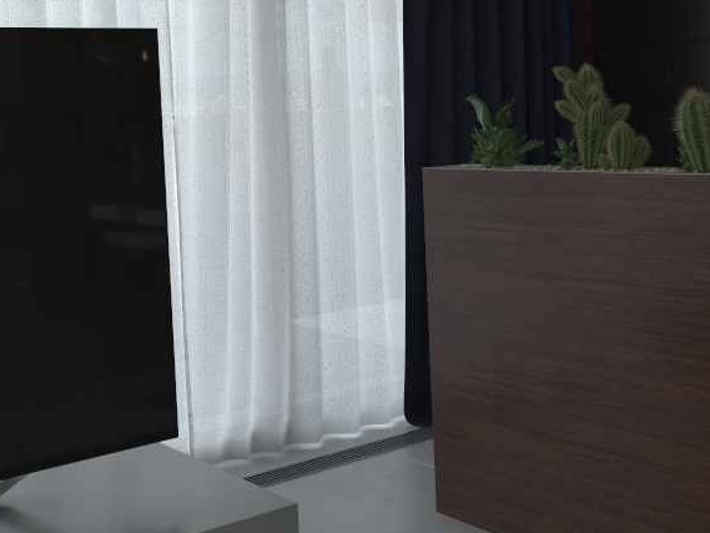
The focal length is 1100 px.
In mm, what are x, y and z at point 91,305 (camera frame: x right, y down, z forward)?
(-430, 64, 1786)

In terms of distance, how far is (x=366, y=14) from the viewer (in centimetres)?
379

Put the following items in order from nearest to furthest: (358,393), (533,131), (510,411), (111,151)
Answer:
(111,151)
(510,411)
(358,393)
(533,131)

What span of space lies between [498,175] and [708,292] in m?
0.63

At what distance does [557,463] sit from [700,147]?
2.86 feet

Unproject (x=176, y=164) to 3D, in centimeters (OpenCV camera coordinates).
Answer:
(-55, -32, 337)

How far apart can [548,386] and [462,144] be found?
1.49 meters

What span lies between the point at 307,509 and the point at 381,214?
118cm

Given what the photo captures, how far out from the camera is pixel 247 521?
1.77m

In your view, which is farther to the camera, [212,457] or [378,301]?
[378,301]

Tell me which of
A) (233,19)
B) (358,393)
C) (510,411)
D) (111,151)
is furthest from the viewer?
(358,393)

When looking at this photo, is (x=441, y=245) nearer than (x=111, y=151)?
No

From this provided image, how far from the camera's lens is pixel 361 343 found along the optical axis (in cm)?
396

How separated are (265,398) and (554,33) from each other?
74.3 inches

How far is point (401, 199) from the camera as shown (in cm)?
394

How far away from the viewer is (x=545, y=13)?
432 cm

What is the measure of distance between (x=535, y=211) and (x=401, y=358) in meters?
1.41

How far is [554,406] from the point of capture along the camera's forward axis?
2.80 metres

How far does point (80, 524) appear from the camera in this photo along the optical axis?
1.76 metres

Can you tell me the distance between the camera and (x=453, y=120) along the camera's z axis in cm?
401

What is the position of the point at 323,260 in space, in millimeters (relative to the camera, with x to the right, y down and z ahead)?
(-109, -23, 3830)

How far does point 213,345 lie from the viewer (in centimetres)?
352

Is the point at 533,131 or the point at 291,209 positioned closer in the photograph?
the point at 291,209
